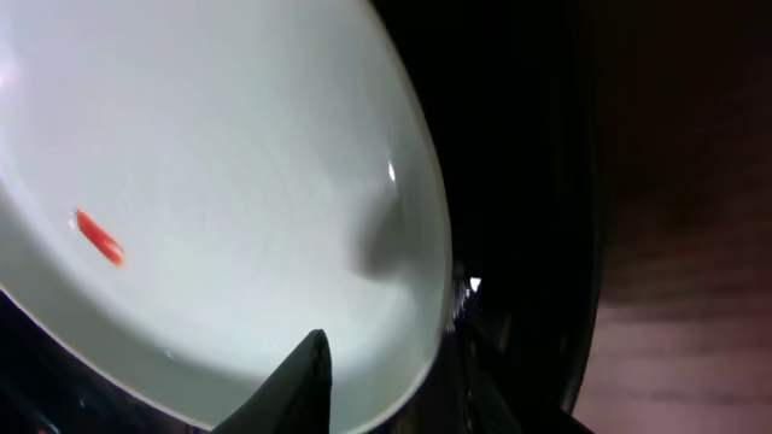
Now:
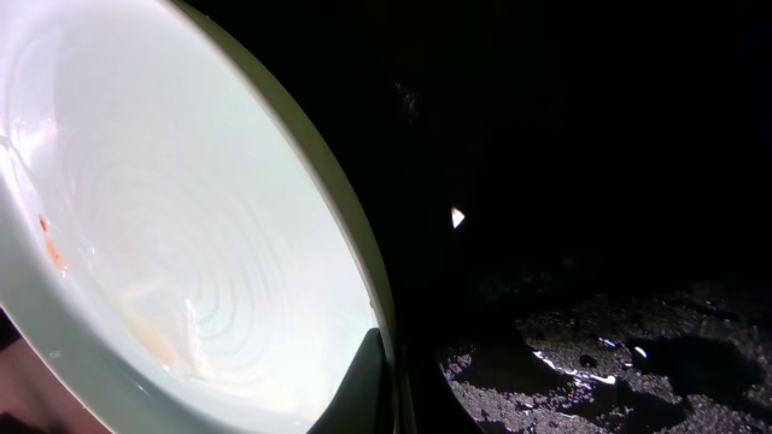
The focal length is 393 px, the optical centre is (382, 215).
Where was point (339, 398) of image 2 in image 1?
on the gripper
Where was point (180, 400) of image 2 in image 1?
out of view
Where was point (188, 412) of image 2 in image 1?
out of view
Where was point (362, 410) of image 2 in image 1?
on the gripper
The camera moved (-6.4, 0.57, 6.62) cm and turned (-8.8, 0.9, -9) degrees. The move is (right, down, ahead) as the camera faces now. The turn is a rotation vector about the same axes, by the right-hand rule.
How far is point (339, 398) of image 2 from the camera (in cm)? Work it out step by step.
In image 1: it moves with the camera, so can't triangulate
Estimated depth: about 6.3 cm
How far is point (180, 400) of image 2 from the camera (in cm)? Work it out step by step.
In image 1: out of view, so can't triangulate
Estimated depth: about 17.6 cm
